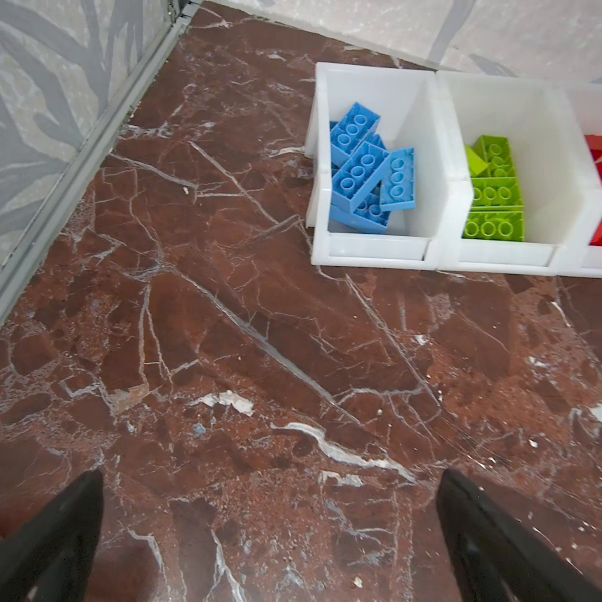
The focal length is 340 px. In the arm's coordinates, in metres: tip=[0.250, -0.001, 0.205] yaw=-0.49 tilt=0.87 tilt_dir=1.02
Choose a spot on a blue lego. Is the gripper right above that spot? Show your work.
Blue lego: pixel (399, 176)
Going straight down, the gripper lands at: (247, 467)
Error right in the picture ~ 0.146 m
Error up in the picture ~ 0.249 m
Picture right, in the arm's axes = (cos(yaw), sin(yaw)) = (cos(-0.49), sin(-0.49)) = (0.882, -0.471)
Picture up, in the arm's axes = (-sin(yaw), cos(yaw)) = (0.471, 0.882)
Move = error right * picture right + error up * picture up = 0.146 * (0.882, -0.471) + 0.249 * (0.471, 0.882) = (0.246, 0.151) m
Target = tip + move = (0.250, -0.001) + (0.246, 0.151) = (0.496, 0.150) m
Distance to move = sqrt(0.246**2 + 0.151**2) = 0.289 m
Lined up (within 0.02 m)? 0.289 >= 0.02, so no
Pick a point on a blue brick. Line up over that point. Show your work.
Blue brick: pixel (356, 128)
Going straight down, the gripper lands at: (247, 467)
Error right in the picture ~ 0.103 m
Error up in the picture ~ 0.294 m
Picture right, in the arm's axes = (cos(yaw), sin(yaw)) = (cos(-0.49), sin(-0.49)) = (0.882, -0.471)
Picture up, in the arm's axes = (-sin(yaw), cos(yaw)) = (0.471, 0.882)
Move = error right * picture right + error up * picture up = 0.103 * (0.882, -0.471) + 0.294 * (0.471, 0.882) = (0.229, 0.211) m
Target = tip + move = (0.250, -0.001) + (0.229, 0.211) = (0.479, 0.210) m
Distance to move = sqrt(0.229**2 + 0.211**2) = 0.311 m
Lined up already (within 0.02 m)? 0.311 >= 0.02, so no
